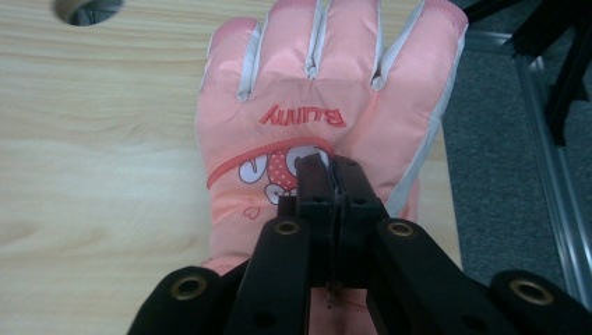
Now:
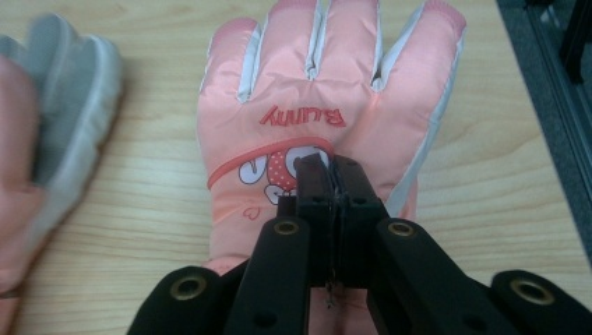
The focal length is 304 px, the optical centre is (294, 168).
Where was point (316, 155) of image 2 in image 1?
moved
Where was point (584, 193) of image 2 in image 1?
[557, 266]
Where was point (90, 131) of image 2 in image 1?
out of view
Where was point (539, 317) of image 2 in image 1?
on the gripper
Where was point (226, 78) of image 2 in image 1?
moved
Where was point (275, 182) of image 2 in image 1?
moved
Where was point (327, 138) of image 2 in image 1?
moved
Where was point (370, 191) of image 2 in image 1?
on the gripper
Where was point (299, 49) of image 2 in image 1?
moved
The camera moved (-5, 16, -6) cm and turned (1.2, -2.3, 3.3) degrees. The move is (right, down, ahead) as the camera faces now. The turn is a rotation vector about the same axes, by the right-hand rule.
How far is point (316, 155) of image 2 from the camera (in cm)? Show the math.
In image 1: it moved, so can't triangulate
Estimated depth ~ 11.9 cm
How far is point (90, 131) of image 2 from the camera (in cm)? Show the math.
In image 1: out of view, so can't triangulate
Estimated depth ~ 15.7 cm
